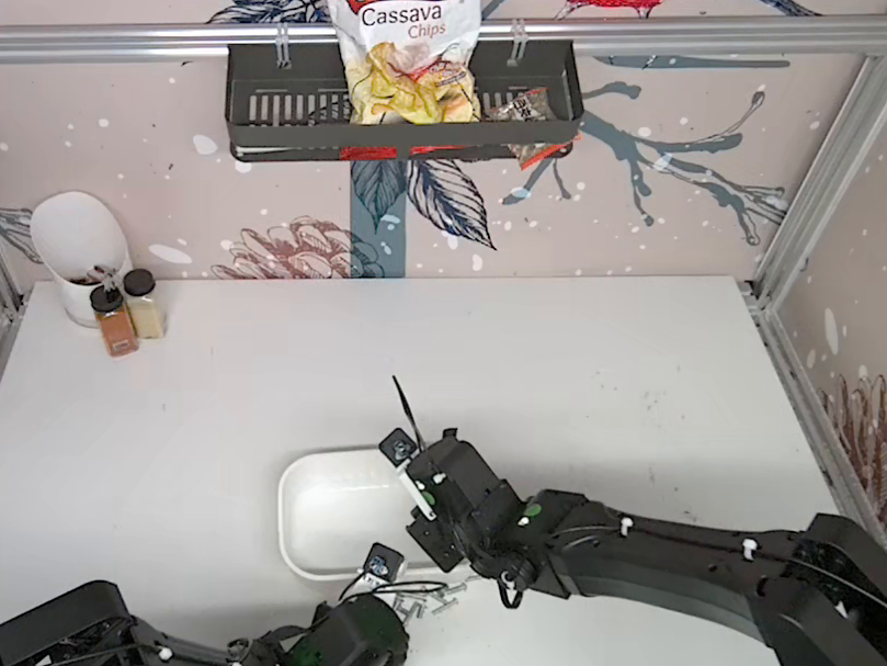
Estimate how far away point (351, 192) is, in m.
1.17
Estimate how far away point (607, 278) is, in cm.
126.6
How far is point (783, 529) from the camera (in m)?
0.52
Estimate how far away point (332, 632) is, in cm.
68.8
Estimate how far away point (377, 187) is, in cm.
116.6
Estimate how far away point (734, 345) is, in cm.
119.3
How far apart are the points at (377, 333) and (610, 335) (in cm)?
34.7
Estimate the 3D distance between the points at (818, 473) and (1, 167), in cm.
117.2
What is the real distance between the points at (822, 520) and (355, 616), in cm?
36.6
